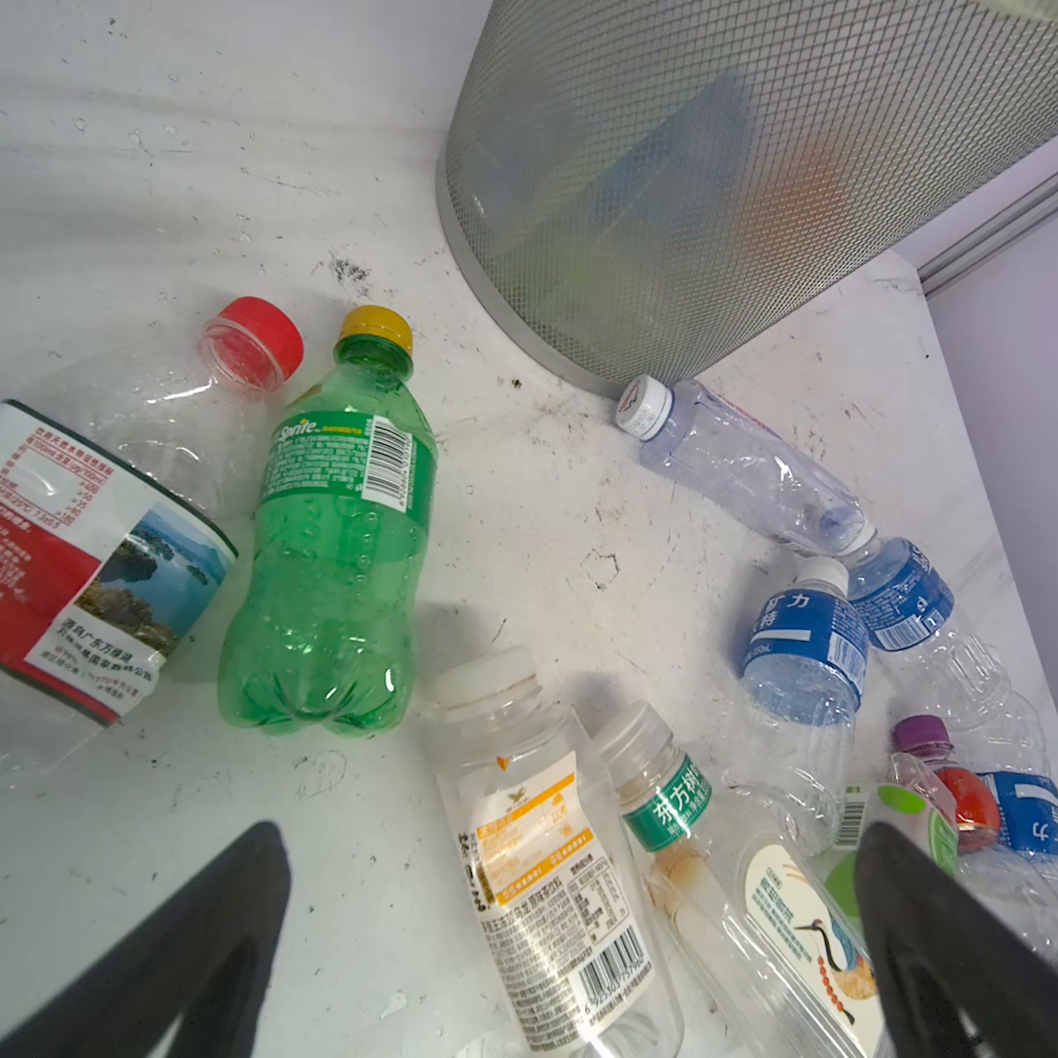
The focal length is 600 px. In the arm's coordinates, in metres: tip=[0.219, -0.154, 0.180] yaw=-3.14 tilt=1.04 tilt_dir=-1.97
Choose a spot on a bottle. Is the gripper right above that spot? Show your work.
Bottle: pixel (320, 648)
Where the gripper would land: (320, 847)
Error right in the picture ~ -0.023 m
Error up in the picture ~ 0.053 m
Picture right, in the arm's axes = (cos(yaw), sin(yaw)) = (cos(-3.14), sin(-3.14)) = (-1.000, -0.002)
Picture up, in the arm's axes = (-sin(yaw), cos(yaw)) = (0.002, -1.000)
Move = error right * picture right + error up * picture up = -0.023 * (-1.000, -0.002) + 0.053 * (0.002, -1.000) = (0.023, -0.053) m
New position = tip + move = (0.219, -0.154) + (0.023, -0.053) = (0.242, -0.207) m
Length of the move = sqrt(0.023**2 + (-0.053)**2) = 0.058 m
Lined up (within 0.02 m)? 0.058 >= 0.02, so no
